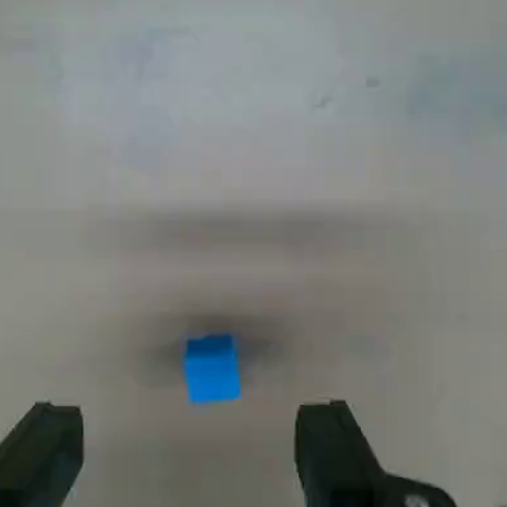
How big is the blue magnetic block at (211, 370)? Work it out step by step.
Actual span ≈ 4.7 cm
Endpoints: (207, 337), (215, 401)
Span in pixels = √((215 − 207)² + (401 − 337)²) = 64 px
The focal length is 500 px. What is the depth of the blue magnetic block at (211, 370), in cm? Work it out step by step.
Distance = focal length × actual span ÷ span in pixels = 500 × 4.7 ÷ 64 = 36.7 cm
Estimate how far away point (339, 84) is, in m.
0.34
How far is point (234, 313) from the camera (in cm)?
37.1
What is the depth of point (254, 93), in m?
0.34
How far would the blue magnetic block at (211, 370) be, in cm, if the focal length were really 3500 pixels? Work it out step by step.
Distance = focal length × actual span ÷ span in pixels = 3500 × 4.7 ÷ 64 = 257.0 cm
